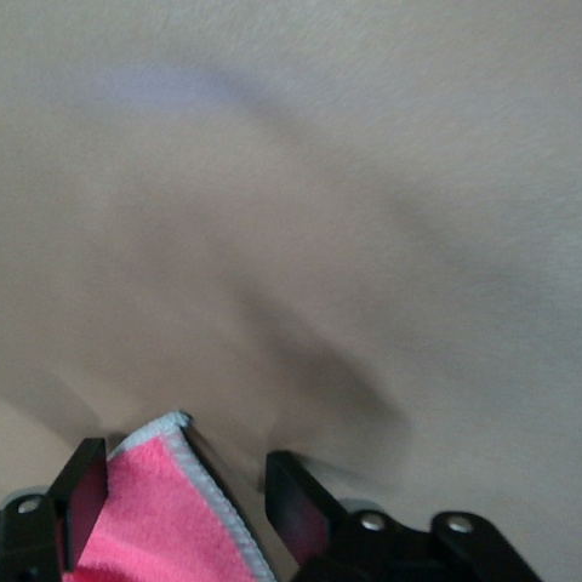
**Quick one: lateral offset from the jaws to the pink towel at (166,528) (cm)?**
0.7 cm to the left

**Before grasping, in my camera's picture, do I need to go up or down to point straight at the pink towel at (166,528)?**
down

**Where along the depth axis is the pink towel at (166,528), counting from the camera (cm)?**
14.5 cm

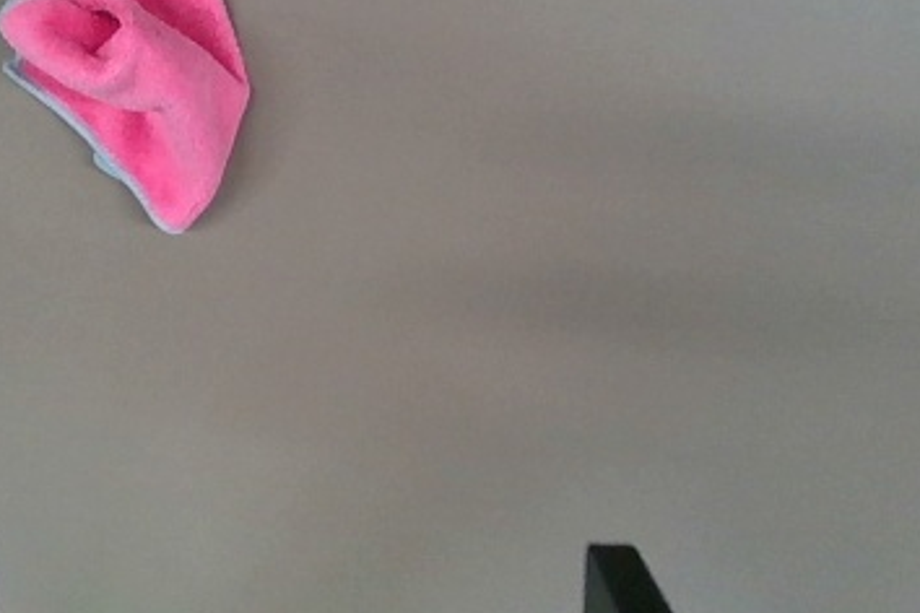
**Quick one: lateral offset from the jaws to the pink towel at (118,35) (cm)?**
9.8 cm to the left

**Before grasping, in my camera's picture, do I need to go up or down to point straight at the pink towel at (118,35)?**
up

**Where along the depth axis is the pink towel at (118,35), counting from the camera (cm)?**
45.4 cm

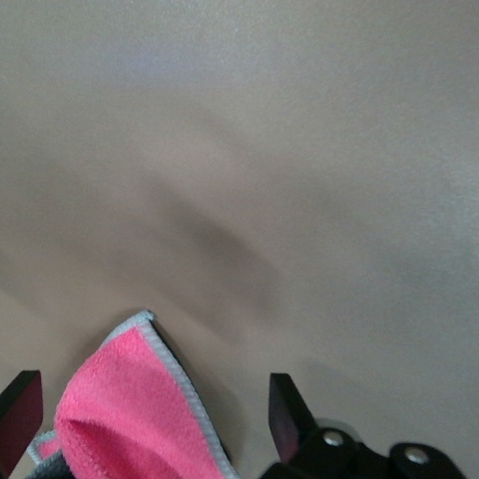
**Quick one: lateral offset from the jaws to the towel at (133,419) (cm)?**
1.6 cm to the left

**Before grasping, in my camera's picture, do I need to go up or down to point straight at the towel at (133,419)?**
down

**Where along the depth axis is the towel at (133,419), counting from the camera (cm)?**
20.0 cm

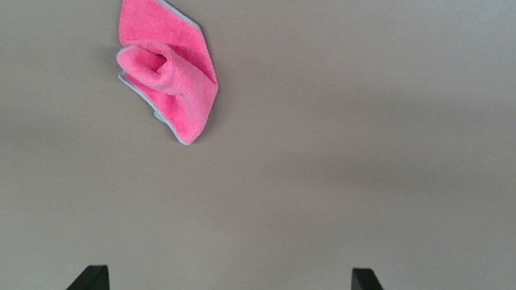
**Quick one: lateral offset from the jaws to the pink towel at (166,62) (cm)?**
9.3 cm to the left

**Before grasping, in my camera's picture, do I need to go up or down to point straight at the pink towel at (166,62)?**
up

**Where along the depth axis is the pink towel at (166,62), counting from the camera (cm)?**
45.8 cm

